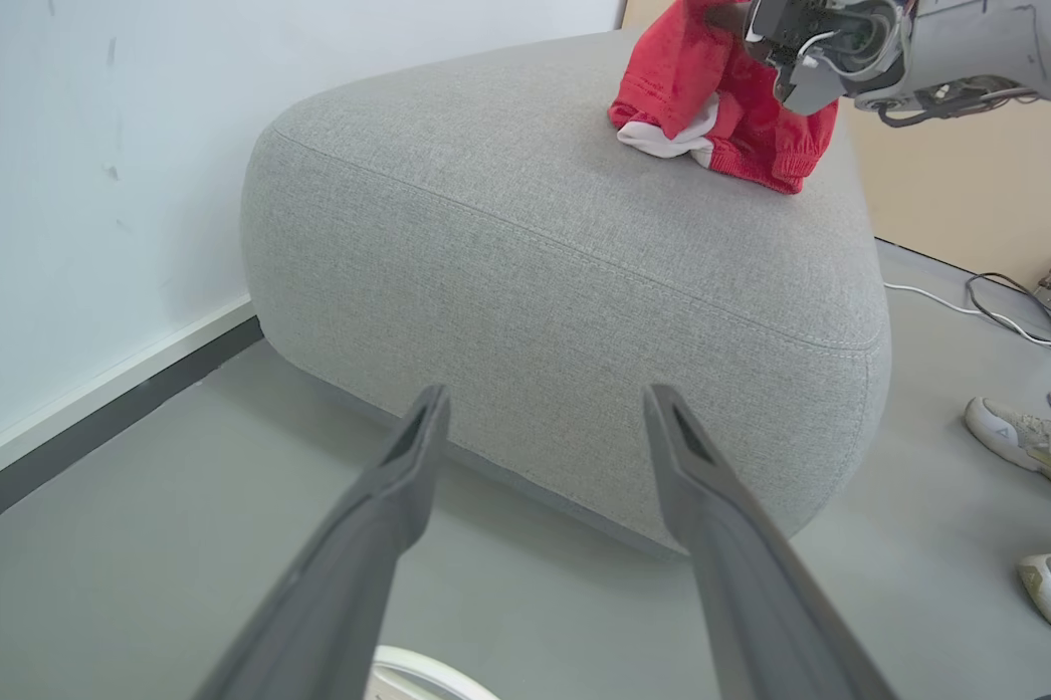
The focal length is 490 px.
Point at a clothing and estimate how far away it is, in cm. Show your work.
Position in the image: (696, 106)
Endpoints: (632, 52), (831, 134)
Size in the image = √((831 - 632)² + (134 - 52)²) = 215 px
True size ≈ 16.4 cm
Depth = focal length × true size / size in the image = 490 × 16.4 / 215 = 37.4 cm
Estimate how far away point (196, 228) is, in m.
0.496
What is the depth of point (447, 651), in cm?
42.4
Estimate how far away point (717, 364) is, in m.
0.326
